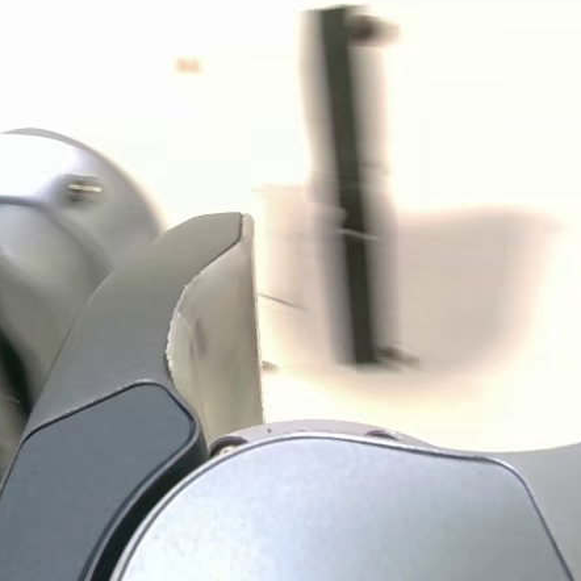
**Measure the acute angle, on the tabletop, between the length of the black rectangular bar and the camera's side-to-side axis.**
83 degrees

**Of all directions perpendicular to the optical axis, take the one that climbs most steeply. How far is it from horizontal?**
33 degrees

